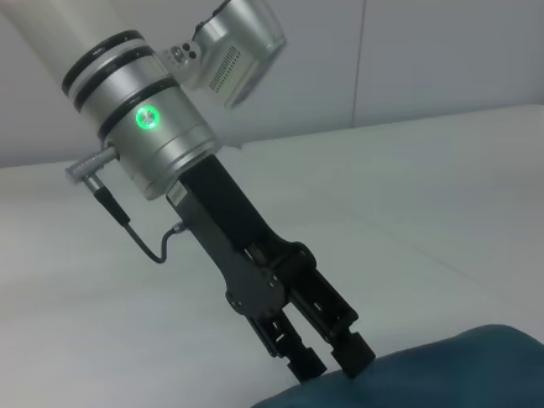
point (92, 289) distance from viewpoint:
0.606 m
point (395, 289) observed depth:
0.634 m
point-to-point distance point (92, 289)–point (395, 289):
0.252 m
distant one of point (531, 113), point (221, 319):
point (531, 113)
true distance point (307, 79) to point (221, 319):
0.552 m
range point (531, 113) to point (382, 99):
0.291 m
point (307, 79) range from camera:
1.049 m
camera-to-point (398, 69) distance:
1.118 m
